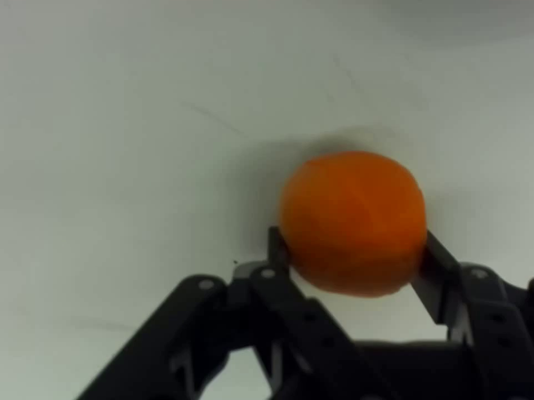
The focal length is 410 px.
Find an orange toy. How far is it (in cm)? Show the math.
Position in the image: (351, 220)
Endpoints: (280, 224), (425, 224)
Size in the image = 425 - 280 = 145 px
Real size ~ 5.3 cm
Depth = focal length * real size / size in the image = 410 * 5.3 / 145 = 15.0 cm
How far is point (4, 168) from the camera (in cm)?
18.4
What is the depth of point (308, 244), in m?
0.147
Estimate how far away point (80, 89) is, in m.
0.177
